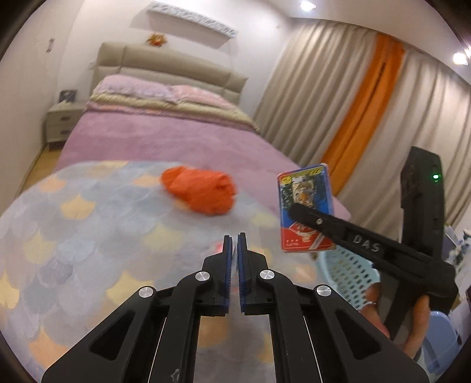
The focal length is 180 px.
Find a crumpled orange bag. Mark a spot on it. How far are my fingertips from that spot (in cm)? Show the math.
Where the fingertips would meet: pixel (235, 242), depth ≈ 13.1 cm
Crumpled orange bag: pixel (200, 191), depth ≈ 28.2 cm
Forward = object depth − fingertip depth = 28.2 − 13.1 = 15.1 cm
Right of the fingertips ≈ -5.6 cm
Down from the fingertips ≈ -4.0 cm
Total distance = √(forward² + right² + down²) = √(15.1² + (-5.6)² + (-4.0)²) = 16.6 cm
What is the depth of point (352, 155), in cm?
158.3
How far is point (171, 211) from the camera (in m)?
0.28
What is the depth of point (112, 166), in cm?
29.4
